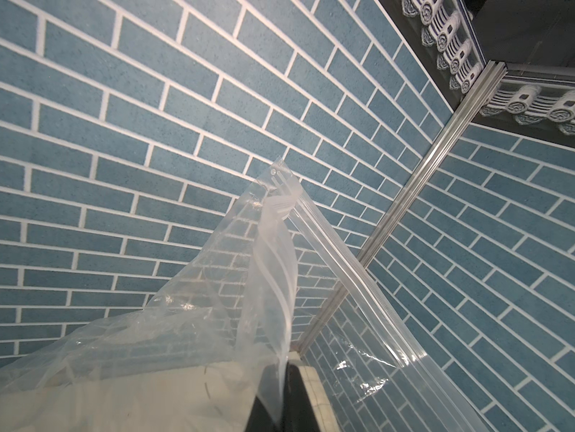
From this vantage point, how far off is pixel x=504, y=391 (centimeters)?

47.5 centimeters

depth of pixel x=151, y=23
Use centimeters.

30.0 centimeters

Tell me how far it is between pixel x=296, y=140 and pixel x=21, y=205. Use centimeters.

42.6 centimeters

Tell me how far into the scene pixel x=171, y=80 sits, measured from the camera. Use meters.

0.335 meters

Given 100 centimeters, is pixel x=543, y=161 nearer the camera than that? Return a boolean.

True

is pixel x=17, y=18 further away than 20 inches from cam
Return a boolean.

False

